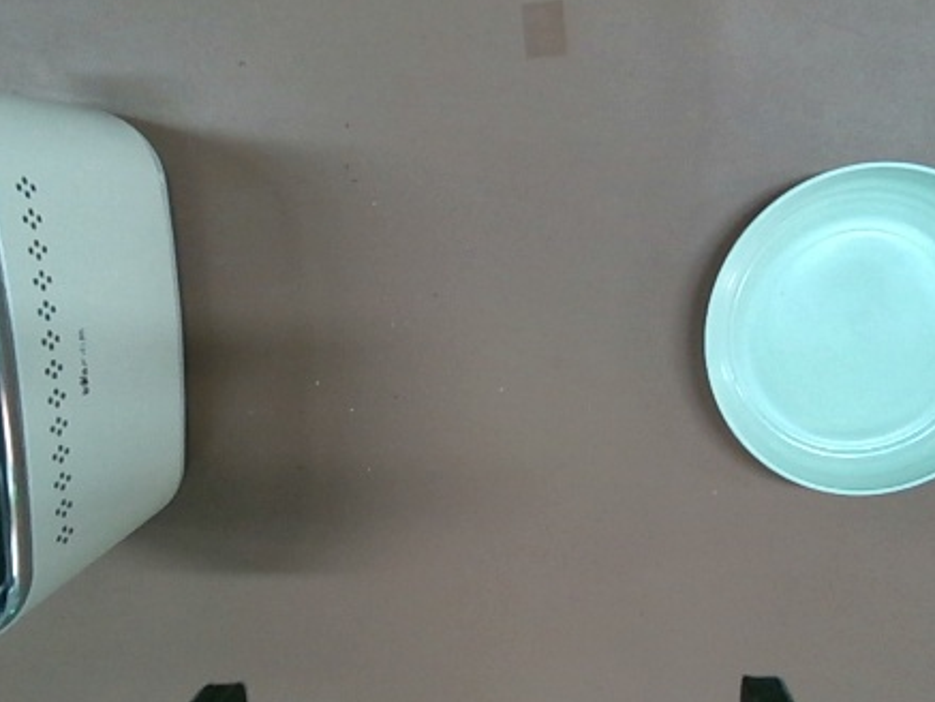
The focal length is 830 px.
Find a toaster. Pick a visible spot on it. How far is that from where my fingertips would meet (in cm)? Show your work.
Where the fingertips would meet: pixel (500, 699), depth ~ 16.4 cm
Toaster: pixel (20, 290), depth ~ 34.5 cm
Forward = object depth - fingertip depth = 34.5 - 16.4 = 18.1 cm
Right of the fingertips ~ -21.3 cm
Down from the fingertips ~ -10.2 cm
Straight-line distance = sqrt(forward**2 + right**2 + down**2) = sqrt(18.1**2 + (-21.3)**2 + (-10.2)**2) = 29.8 cm
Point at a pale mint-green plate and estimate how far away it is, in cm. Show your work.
Pixel: (876, 302)
Edge pixels: (872, 163), (872, 493)
Size in pixels = 493 - 163 = 330 px
Real size ~ 19.9 cm
Depth = focal length * real size / size in pixels = 830 * 19.9 / 330 = 50.1 cm
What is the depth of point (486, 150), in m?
0.489
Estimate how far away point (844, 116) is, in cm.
48.4
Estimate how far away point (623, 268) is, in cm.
50.4
